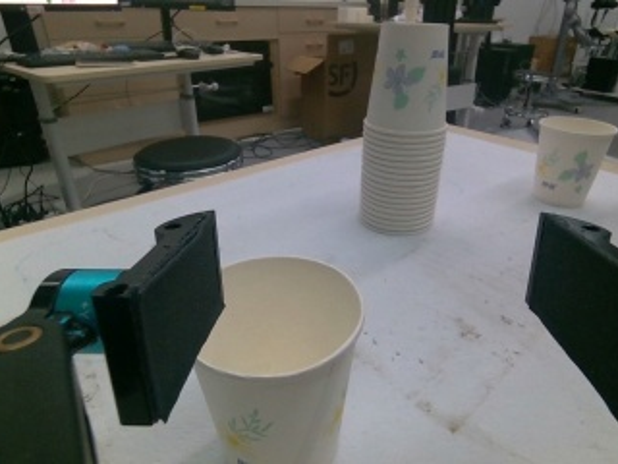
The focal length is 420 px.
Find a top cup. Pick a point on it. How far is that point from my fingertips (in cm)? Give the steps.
Where the fingertips would meet: pixel (373, 259), depth: about 11.4 cm
Top cup: pixel (408, 95), depth: about 32.8 cm
Ahead = object depth - fingertip depth = 32.8 - 11.4 = 21.4 cm
Right of the fingertips: about 4.5 cm
Down from the fingertips: about -11.4 cm
Straight-line distance = sqrt(ahead^2 + right^2 + down^2) = sqrt(21.4^2 + 4.5^2 + (-11.4)^2) = 24.7 cm
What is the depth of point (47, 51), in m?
1.405
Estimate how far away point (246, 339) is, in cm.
18.9
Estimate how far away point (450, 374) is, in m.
0.238
